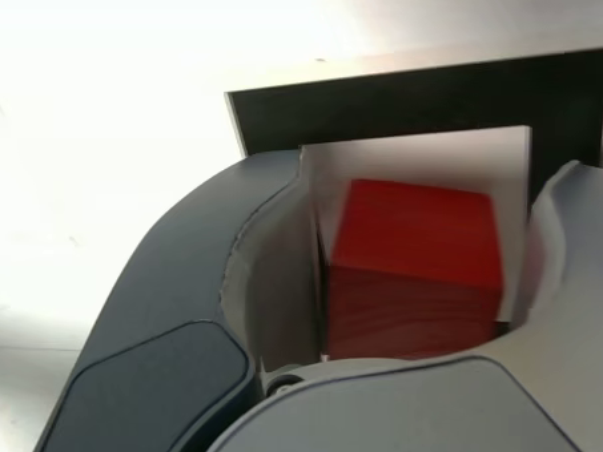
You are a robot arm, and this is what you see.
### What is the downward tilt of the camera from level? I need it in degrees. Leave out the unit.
52

